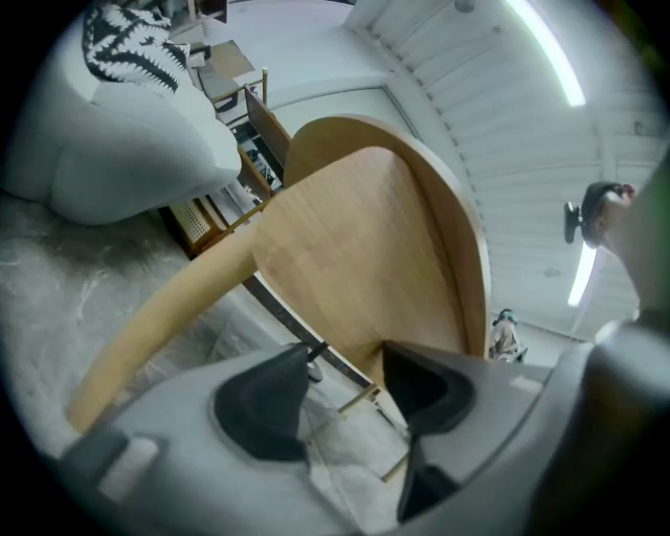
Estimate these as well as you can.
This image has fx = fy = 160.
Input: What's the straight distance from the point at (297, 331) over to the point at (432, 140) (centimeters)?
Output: 263.4 cm or so.
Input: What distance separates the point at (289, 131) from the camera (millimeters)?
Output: 1080 mm from the camera.
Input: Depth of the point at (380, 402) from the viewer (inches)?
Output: It's roughly 45.3 in from the lens.
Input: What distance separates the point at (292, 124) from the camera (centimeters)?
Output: 107.7 cm or so.
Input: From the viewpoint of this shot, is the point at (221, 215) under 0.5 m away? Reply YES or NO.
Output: NO
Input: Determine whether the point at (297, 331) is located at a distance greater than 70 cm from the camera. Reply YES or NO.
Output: YES
